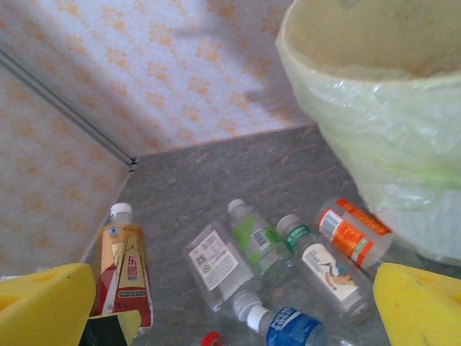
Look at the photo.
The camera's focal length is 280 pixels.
the white label at column 212, row 257_width	6.1cm.
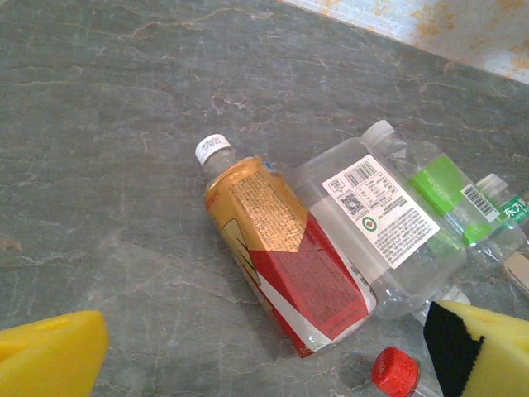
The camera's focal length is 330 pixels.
the red-and-orange-label bottle at column 312, row 289_width	6.2cm.
